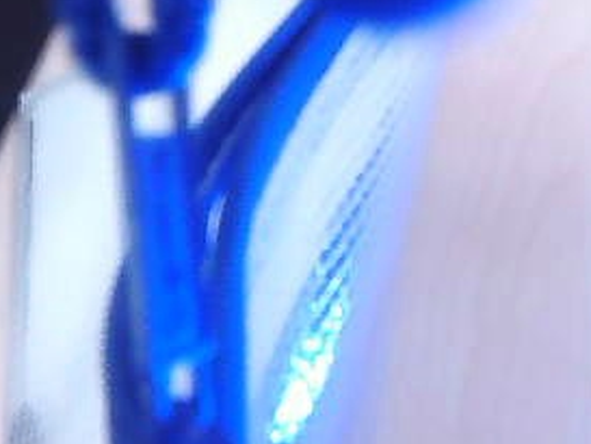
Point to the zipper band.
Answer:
(167, 254)

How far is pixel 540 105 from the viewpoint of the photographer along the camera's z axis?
309 mm

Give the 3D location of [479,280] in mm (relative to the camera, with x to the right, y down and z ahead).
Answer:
(54, 17, 287)

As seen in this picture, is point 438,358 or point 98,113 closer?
point 438,358

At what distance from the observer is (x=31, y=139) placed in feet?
1.233

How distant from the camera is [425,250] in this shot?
29.8 centimetres

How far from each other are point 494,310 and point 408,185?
5.2 cm

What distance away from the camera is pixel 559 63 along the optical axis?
314 mm

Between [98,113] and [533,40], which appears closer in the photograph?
[533,40]

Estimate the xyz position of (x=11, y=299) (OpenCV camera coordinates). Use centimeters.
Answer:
(-9.5, 2.6, 33.9)

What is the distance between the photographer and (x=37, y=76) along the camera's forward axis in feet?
1.291

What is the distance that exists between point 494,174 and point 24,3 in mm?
208

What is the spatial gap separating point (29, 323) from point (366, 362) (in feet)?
0.385

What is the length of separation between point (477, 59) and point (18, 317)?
176 millimetres

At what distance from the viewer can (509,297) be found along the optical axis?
28.1cm

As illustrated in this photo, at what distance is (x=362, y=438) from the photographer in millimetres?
274

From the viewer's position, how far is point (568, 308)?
27.4 centimetres
